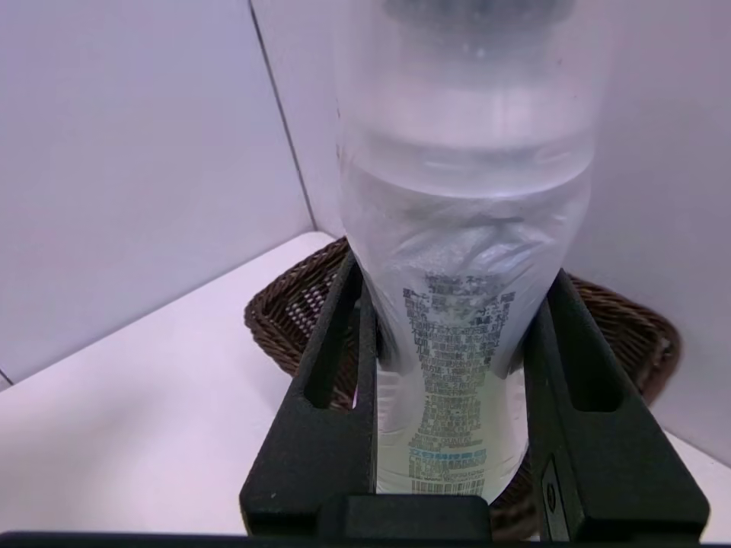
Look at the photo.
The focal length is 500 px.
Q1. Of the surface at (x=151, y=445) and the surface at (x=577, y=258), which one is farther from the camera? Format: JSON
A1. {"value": "surface at (x=151, y=445)"}

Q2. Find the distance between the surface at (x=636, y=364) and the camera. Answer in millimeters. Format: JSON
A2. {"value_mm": 323}

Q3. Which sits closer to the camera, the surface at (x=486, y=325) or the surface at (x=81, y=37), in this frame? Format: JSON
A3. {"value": "surface at (x=486, y=325)"}

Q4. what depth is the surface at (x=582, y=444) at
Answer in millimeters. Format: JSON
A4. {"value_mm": 67}

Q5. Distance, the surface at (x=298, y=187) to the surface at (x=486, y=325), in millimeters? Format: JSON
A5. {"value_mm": 622}

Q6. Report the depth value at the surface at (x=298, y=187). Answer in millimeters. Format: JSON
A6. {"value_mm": 686}

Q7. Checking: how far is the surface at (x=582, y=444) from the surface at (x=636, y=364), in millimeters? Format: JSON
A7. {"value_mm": 301}

